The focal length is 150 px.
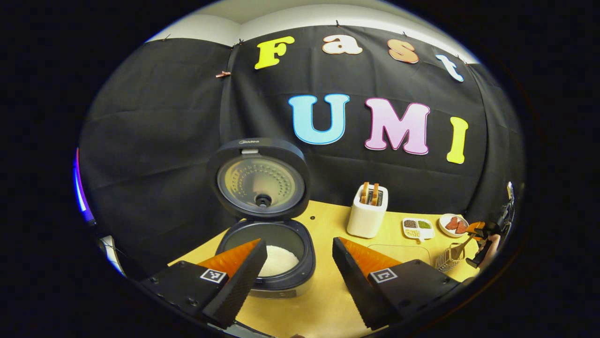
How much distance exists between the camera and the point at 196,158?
29.88 inches

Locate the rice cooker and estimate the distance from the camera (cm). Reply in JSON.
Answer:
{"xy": [282, 262], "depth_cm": 34.0}

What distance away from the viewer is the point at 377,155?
27.25 inches

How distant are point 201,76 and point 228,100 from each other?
313 mm

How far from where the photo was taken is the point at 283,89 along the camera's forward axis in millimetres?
760

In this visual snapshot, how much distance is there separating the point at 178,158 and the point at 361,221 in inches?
38.03

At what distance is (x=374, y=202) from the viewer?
475mm

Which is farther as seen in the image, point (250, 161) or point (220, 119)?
point (220, 119)

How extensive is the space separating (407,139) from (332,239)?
649 millimetres

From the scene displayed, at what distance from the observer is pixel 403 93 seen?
0.523 m

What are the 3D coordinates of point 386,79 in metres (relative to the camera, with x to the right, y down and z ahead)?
(0.444, -0.545, 0.535)

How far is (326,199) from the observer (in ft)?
2.805

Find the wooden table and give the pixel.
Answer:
[328, 300]

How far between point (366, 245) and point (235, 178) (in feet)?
1.661

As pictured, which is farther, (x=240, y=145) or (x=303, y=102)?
(x=303, y=102)

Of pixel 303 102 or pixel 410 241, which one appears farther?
pixel 303 102

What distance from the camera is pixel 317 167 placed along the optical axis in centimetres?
82.7

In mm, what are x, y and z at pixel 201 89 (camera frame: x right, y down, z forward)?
(-643, -612, 677)

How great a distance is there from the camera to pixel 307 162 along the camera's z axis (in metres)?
0.841
